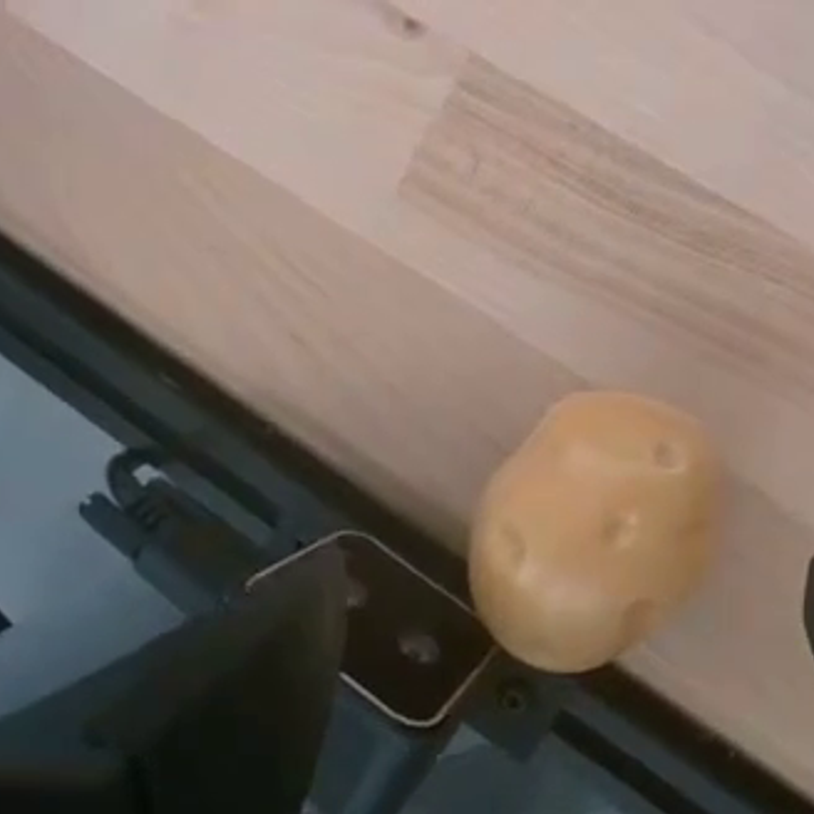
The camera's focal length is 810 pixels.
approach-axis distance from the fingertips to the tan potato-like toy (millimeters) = 36
